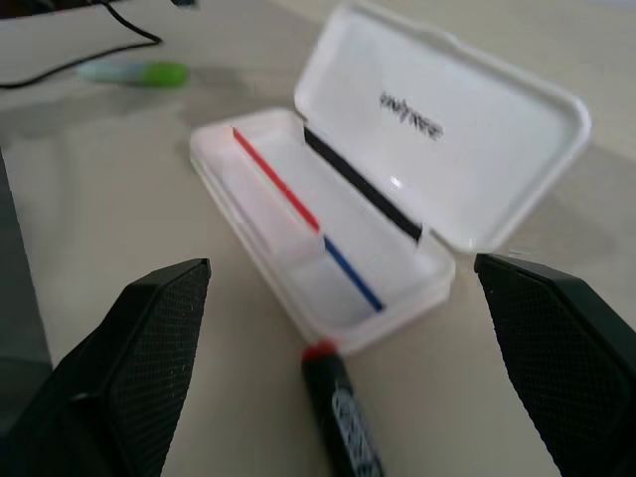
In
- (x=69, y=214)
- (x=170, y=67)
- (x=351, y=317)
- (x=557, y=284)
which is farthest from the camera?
(x=170, y=67)

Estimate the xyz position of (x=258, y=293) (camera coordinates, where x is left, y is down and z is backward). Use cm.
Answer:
(3.0, 3.2, -21.9)

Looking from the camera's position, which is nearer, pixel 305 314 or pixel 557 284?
pixel 557 284

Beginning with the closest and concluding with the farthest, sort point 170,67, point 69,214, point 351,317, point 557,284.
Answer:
point 557,284, point 351,317, point 69,214, point 170,67

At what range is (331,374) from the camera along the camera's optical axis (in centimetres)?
16.8

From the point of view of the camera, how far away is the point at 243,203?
0.882 feet

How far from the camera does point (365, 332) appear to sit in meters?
0.20

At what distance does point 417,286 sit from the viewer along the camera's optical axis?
215mm

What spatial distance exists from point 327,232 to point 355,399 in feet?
0.36

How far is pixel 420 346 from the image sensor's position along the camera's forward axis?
193 millimetres

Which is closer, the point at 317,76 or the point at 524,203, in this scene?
the point at 524,203

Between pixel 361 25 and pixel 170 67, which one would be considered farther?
pixel 170 67

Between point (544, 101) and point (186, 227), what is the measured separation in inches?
8.71

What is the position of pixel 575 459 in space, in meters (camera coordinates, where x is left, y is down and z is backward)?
(-0.044, 0.037, -0.064)

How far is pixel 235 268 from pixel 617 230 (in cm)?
24.2

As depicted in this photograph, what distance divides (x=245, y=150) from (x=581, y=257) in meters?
0.24

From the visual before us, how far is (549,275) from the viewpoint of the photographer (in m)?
0.08

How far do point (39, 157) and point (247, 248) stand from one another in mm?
206

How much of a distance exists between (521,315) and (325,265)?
0.15 meters

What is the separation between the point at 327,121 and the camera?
0.993 ft

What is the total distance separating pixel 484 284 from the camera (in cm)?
9.8

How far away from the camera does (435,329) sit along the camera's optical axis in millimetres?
198

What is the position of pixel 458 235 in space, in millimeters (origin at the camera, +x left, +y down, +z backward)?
(-88, -1, -235)
